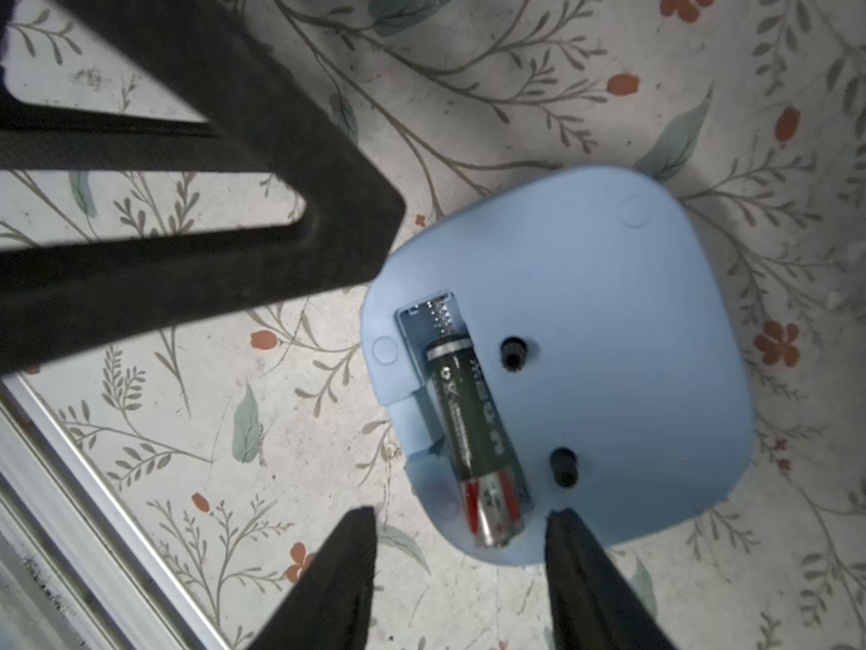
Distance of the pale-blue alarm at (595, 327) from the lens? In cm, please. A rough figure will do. 10 centimeters from the camera.
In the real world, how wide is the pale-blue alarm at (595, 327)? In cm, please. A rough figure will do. It measures about 9 centimeters.
